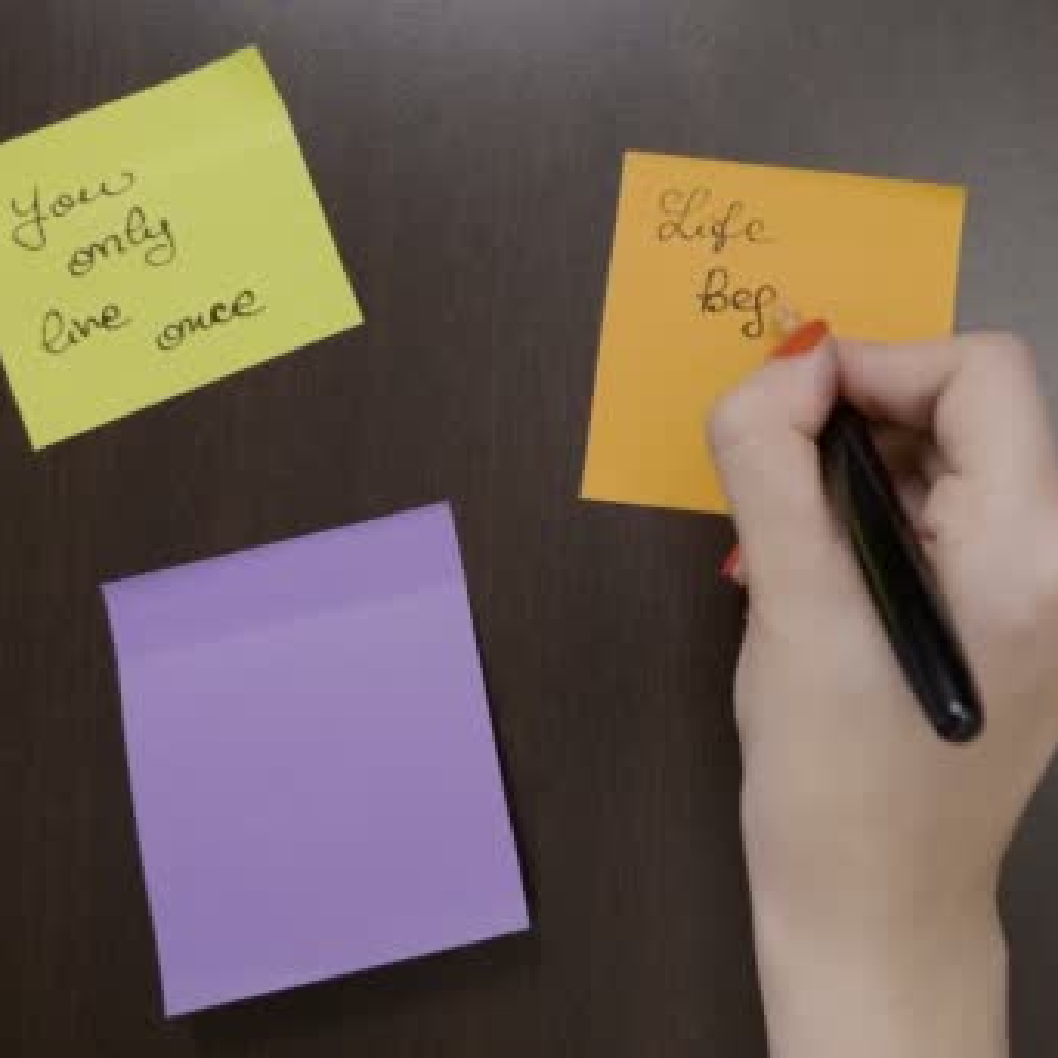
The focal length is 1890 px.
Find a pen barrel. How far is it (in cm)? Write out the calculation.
Pixel: (898, 576)
Edges: (836, 406), (966, 740)
Span in pixels = √((966 - 836)² + (740 - 406)²) = 358 px
Real span ≈ 6.5 cm
Depth = focal length × real span / span in pixels = 1890 × 6.5 / 358 = 34.3 cm
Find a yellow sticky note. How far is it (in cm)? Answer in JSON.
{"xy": [146, 245], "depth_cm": 41.7}
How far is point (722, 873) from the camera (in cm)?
41.6
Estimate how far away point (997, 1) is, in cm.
42.2
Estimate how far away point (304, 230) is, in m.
0.42
